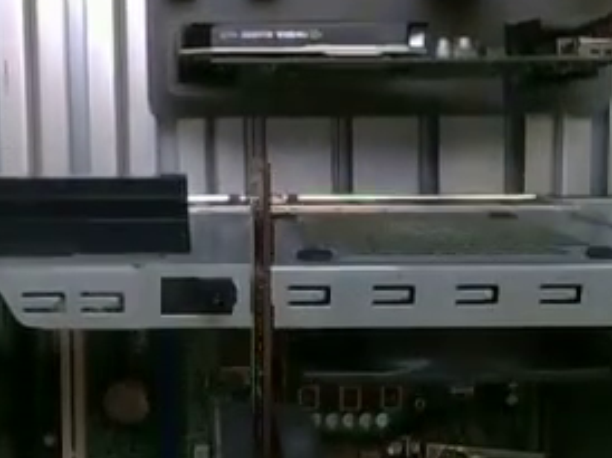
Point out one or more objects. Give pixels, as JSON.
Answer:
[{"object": "ram", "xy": [260, 282]}]

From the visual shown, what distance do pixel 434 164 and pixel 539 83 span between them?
0.06 m

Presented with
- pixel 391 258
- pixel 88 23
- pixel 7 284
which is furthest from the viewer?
pixel 88 23

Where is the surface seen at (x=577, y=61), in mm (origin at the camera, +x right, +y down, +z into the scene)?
(97, -61, 330)

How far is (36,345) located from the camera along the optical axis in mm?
377

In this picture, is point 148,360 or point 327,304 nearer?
point 327,304

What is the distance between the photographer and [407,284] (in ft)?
0.77

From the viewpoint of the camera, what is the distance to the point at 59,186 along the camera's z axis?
9.94 inches

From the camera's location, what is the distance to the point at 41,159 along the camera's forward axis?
38.2cm

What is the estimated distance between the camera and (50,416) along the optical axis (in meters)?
0.38

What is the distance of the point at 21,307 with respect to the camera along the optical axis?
222mm

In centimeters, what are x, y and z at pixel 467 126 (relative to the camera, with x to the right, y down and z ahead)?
(7.2, -4.7, 40.8)

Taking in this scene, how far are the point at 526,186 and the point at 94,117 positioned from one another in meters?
0.20

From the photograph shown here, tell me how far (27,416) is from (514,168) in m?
0.24

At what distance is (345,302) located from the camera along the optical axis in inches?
9.22

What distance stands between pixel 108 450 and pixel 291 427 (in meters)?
0.26

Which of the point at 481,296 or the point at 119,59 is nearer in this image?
the point at 481,296

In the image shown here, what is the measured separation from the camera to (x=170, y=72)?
0.37 m
